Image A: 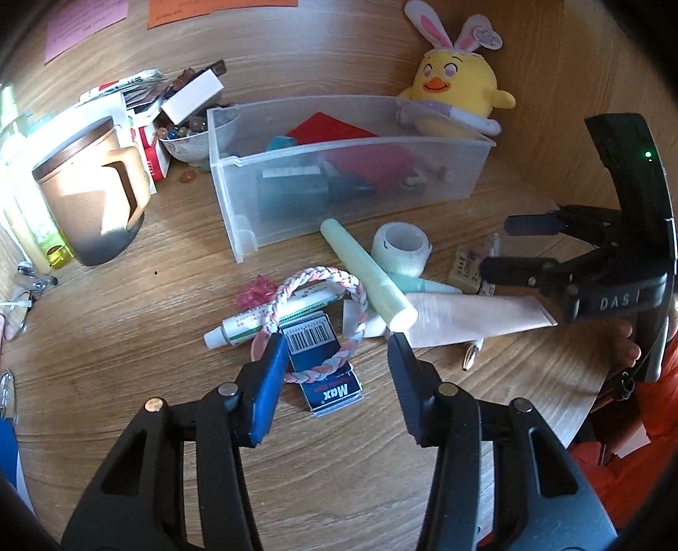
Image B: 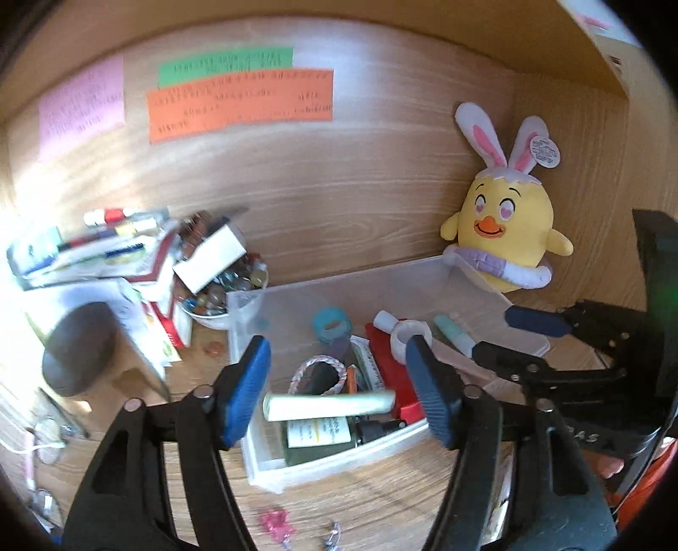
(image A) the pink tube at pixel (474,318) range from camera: 13.5 centimetres
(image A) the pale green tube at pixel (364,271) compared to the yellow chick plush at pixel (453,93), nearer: The pale green tube
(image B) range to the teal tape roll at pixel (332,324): 25.7 centimetres
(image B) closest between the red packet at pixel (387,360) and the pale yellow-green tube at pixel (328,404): The pale yellow-green tube
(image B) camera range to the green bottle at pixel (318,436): 15.0 centimetres
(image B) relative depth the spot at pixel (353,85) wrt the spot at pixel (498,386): 8.6 centimetres
